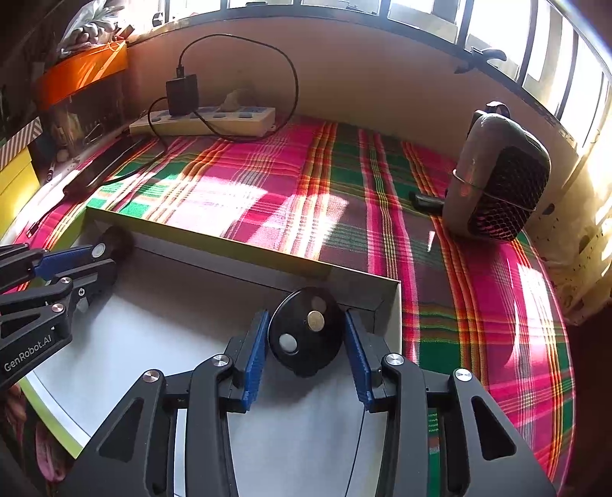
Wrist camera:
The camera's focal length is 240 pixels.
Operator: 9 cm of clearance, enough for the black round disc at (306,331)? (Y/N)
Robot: Y
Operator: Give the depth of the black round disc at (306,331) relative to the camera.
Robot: I'd estimate 10.9 cm.
